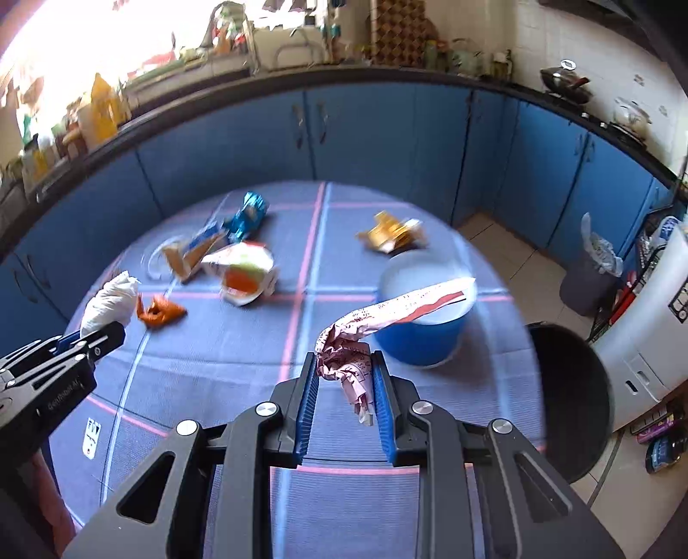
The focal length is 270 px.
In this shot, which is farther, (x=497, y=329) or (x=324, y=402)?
(x=497, y=329)

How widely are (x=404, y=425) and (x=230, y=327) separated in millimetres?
198

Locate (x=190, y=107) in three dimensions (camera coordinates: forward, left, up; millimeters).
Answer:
(343, 288, 348)

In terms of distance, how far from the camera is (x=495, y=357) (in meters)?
0.191

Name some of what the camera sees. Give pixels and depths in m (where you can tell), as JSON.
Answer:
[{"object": "brown-blue carton", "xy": [193, 254], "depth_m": 0.267}, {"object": "grey bin", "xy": [589, 280]}, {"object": "crumpled pink printed paper", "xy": [356, 344]}, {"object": "blue foil wrapper", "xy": [247, 214], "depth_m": 0.301}, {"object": "orange wrapper", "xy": [158, 310], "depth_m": 0.230}, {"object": "white-orange-green packet", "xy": [244, 275], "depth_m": 0.235}]

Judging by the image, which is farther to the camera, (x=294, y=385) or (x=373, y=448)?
(x=373, y=448)

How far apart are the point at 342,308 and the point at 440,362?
97mm

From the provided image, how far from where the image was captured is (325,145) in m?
0.582

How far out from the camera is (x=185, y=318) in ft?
0.771

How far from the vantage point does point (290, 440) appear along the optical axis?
67 millimetres

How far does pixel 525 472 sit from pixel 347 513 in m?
0.132

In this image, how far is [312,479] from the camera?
143 mm

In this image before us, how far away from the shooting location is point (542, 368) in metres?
0.328

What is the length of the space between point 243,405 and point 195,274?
17.7 cm

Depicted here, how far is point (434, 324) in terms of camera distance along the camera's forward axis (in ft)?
0.527

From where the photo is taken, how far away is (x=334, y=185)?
0.386 m

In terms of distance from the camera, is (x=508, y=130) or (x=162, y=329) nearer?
(x=162, y=329)

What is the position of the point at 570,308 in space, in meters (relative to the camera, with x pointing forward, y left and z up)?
(0.912, -1.079, -0.077)
